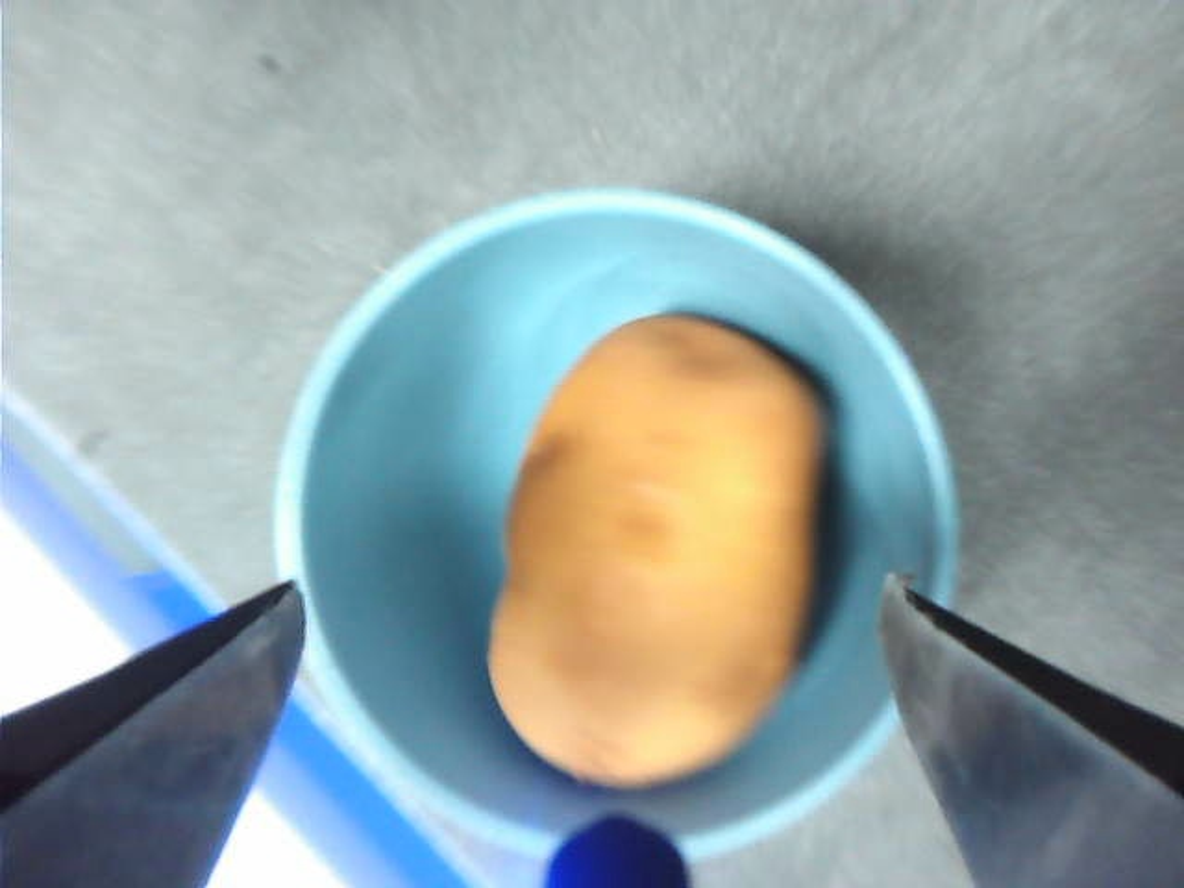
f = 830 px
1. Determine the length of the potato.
~8.9 cm
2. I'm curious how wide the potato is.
~5.9 cm
